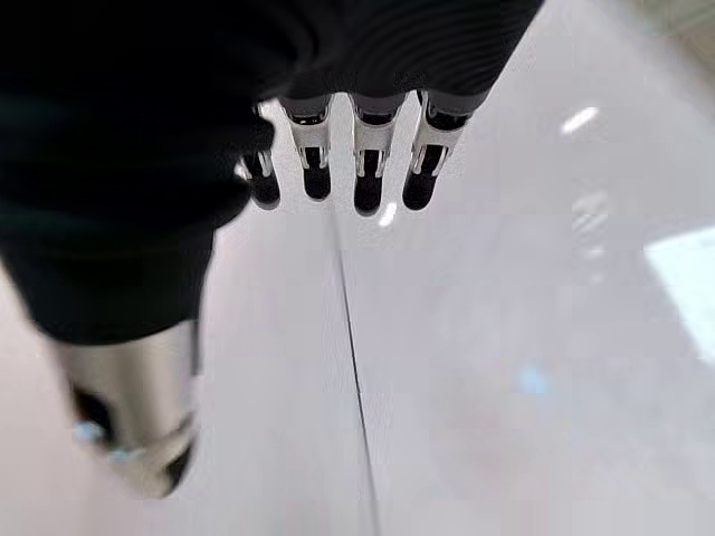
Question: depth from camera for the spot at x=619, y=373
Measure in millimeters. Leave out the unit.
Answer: 512

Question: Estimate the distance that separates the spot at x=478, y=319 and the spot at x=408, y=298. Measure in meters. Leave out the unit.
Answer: 0.139

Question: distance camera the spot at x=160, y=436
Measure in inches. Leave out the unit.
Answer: 5.2

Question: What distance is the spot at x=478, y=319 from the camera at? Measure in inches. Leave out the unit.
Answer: 24.8

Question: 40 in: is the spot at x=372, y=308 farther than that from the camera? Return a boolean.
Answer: false

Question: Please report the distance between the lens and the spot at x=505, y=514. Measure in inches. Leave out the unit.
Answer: 20.9

